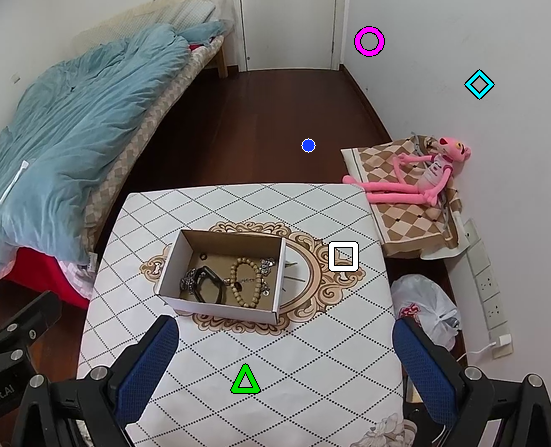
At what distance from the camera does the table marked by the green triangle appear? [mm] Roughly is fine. 329mm.
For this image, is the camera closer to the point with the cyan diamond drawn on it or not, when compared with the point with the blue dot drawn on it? Yes.
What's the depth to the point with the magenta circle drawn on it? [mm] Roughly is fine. 1331mm.
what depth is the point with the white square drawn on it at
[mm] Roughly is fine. 447mm.
